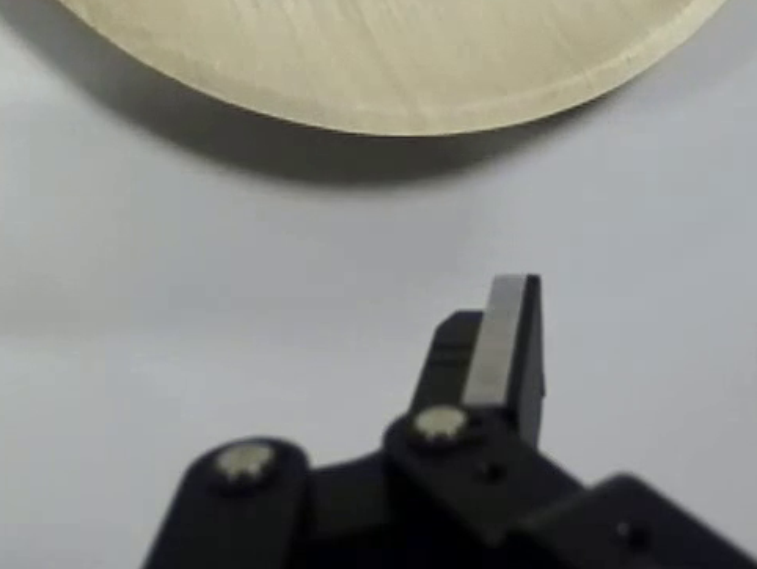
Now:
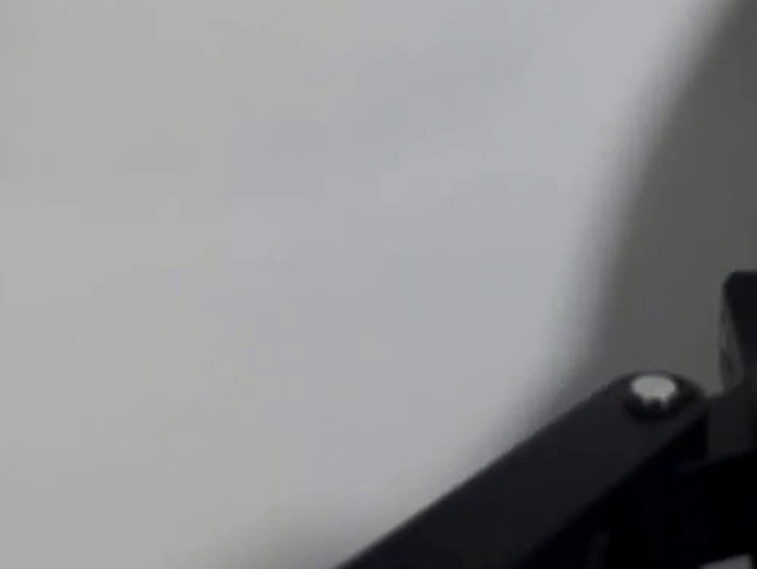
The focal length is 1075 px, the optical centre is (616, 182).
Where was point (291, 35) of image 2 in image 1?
[634, 198]
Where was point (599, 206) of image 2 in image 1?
out of view
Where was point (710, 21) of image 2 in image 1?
out of view
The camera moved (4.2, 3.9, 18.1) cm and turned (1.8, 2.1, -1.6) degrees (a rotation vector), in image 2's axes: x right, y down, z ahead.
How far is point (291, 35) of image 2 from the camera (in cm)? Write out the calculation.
Match in image 1: (634, 198)
Lens distortion: small
Without the rotation = (634, 198) rotated by (-1.8, -2.1, 1.6) degrees = (594, 232)
Disparity in x = 594 - 291 = 303 px
Pixels from centre = 594 - 616 = -22 px
Depth = (focal length × move right - pixels from centre × move ahead) / disparity = (1075 × 4.2 - (-22) × 18.1) / 303 = (4515 - (-398.2)) / 303 = 4913.2 / 303 = 16.2 cm
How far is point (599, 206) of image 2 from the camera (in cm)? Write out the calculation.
Match in image 1: out of view, so can't triangulate
Depth by eye ≈ 18.9 cm
